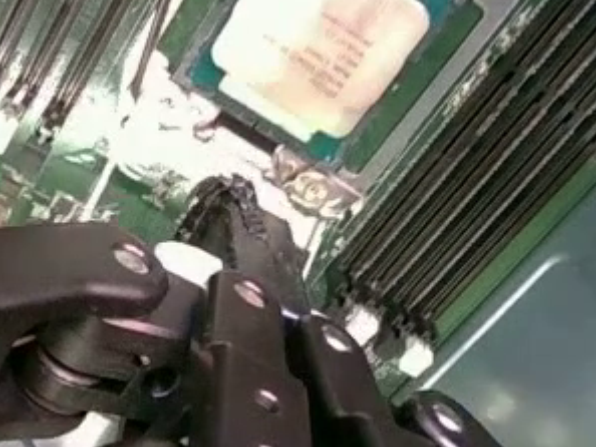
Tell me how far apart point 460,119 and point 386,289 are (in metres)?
0.05

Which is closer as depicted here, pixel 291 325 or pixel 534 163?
pixel 291 325

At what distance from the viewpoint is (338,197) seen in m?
0.23

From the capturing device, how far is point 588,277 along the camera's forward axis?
22.4 centimetres

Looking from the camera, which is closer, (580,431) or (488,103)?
(580,431)

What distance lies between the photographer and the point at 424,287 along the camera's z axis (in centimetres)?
24.6

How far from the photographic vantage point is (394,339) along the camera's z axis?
23.8 centimetres

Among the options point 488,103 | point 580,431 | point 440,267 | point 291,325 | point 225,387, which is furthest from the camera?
point 440,267

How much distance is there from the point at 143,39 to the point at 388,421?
13.4 centimetres

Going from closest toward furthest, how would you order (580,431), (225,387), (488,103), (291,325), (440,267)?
1. (225,387)
2. (291,325)
3. (580,431)
4. (488,103)
5. (440,267)

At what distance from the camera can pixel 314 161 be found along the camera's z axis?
22.4 cm

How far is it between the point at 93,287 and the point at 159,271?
1.7cm

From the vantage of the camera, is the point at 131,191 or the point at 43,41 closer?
the point at 43,41

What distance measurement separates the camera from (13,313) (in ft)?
0.30

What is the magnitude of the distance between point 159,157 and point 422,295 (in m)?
0.09

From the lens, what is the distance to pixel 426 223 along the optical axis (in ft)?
0.78

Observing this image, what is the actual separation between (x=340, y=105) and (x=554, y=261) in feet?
0.26

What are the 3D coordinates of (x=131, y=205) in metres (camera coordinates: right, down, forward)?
(-0.049, -0.005, 0.230)

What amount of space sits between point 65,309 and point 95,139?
0.13 m

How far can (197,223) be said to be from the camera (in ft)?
0.54

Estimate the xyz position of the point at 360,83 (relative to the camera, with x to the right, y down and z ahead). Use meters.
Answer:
(0.015, -0.035, 0.211)

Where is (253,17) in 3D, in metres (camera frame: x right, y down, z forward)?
(-0.011, -0.050, 0.201)

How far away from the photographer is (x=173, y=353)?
114 mm
